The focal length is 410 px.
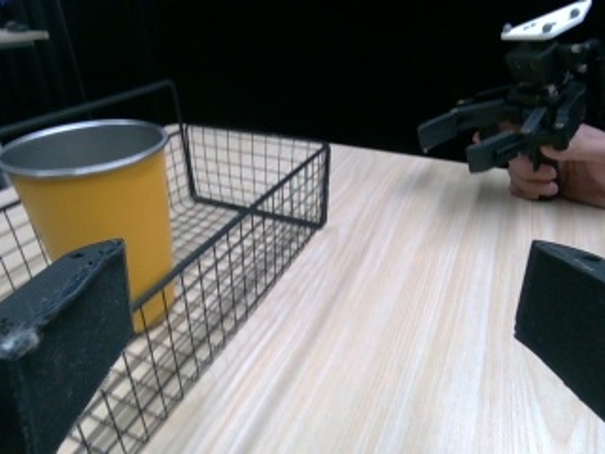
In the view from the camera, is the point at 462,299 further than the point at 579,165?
No

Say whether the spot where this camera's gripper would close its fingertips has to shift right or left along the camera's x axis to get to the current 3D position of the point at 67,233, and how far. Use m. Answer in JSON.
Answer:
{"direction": "left", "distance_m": 0.122}

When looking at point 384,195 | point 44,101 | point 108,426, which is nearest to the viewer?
point 108,426

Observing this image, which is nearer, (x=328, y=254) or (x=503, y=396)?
(x=503, y=396)

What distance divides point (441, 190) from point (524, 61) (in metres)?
0.139

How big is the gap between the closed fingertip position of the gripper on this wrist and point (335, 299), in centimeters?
17.8

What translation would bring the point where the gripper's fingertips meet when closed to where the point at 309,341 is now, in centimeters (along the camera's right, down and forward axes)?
(-0.2, 6.2, 13.8)

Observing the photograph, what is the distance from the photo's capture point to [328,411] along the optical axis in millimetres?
209

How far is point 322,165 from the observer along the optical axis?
0.335 m

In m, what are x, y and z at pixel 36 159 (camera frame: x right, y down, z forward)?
(-0.153, -0.039, 0.230)

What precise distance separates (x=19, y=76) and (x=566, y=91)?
8.168 ft

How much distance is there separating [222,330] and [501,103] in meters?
0.327

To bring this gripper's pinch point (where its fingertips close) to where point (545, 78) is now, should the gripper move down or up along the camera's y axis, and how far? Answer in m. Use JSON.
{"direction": "up", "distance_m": 0.132}

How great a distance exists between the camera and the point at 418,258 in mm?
330

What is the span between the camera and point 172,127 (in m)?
0.644

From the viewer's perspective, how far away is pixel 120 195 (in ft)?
0.647

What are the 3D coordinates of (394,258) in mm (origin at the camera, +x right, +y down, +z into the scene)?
(72, 25, 330)

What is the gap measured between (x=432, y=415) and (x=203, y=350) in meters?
0.131

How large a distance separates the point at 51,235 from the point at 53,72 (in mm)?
2500

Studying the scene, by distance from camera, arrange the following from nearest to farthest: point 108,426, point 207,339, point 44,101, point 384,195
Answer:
point 108,426
point 207,339
point 384,195
point 44,101

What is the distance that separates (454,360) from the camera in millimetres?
240

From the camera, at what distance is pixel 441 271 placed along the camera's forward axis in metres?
0.314

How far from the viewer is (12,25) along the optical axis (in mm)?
1461

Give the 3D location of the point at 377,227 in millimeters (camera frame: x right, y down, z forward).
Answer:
(66, 1, 371)

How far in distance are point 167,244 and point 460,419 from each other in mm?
185

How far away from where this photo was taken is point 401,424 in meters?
0.204

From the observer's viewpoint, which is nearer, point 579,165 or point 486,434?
point 486,434
